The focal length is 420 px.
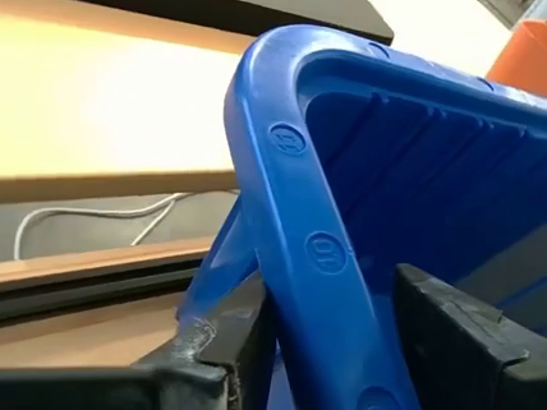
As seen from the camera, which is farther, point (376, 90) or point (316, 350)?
point (376, 90)

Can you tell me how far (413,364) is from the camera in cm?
8.9

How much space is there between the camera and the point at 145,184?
1.039 ft

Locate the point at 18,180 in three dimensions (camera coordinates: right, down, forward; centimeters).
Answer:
(-16.1, -1.5, 27.4)

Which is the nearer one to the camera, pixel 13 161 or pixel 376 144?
pixel 376 144

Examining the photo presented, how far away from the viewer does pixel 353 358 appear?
0.259 ft

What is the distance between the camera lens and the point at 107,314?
0.891 feet

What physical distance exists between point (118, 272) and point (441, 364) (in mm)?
242

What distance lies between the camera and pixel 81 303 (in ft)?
0.880

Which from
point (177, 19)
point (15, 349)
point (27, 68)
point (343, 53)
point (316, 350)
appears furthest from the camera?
point (177, 19)

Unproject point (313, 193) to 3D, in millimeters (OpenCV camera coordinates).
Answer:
(10, -3, 101)

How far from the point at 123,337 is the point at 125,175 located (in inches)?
4.40

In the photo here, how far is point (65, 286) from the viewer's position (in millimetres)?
263

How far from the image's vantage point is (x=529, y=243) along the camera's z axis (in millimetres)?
252

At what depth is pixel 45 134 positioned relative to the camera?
0.300 metres

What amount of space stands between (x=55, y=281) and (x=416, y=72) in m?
0.236

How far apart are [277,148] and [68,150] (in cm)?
24.0

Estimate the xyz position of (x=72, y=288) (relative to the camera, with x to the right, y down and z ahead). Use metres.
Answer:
(-0.124, 0.052, 0.264)

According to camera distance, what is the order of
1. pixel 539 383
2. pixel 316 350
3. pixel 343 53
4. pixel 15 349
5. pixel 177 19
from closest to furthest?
pixel 539 383 < pixel 316 350 < pixel 343 53 < pixel 15 349 < pixel 177 19

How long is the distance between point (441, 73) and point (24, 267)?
25.1 centimetres

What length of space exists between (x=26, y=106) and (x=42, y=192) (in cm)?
7.1

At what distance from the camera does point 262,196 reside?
9.8 cm

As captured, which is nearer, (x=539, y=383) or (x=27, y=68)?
(x=539, y=383)
